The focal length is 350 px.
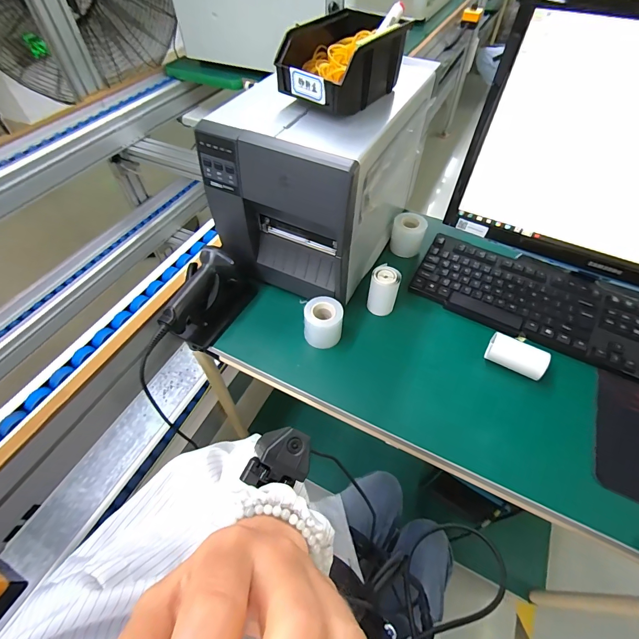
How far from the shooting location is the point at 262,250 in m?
0.576

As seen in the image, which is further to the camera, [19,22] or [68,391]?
[19,22]

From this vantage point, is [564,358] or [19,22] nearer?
[564,358]

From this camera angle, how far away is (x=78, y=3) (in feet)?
3.833

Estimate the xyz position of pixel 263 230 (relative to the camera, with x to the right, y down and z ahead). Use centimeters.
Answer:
(-9.0, -14.4, 56.1)

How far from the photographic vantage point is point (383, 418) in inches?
20.75

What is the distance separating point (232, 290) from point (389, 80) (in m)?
0.391

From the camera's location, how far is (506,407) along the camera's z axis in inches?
19.92

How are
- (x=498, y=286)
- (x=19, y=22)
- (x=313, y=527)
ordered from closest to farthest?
(x=313, y=527), (x=498, y=286), (x=19, y=22)

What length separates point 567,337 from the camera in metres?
0.538

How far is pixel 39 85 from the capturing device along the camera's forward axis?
46.59 inches

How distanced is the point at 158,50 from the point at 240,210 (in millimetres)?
1502

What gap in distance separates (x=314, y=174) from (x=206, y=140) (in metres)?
0.160

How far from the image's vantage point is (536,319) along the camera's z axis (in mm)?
562

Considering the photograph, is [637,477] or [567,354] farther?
[567,354]

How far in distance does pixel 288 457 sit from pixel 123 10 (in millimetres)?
1784

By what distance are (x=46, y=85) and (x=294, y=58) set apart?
1.263 metres

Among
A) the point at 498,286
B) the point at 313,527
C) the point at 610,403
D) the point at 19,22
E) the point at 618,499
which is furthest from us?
the point at 19,22

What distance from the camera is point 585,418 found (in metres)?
0.486

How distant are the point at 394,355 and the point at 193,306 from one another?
32.5cm

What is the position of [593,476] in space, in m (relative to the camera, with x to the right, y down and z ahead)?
(0.348, 0.199, 0.440)

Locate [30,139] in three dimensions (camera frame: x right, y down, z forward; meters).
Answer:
(-0.733, -0.457, 0.877)

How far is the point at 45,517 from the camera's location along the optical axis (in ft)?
2.281
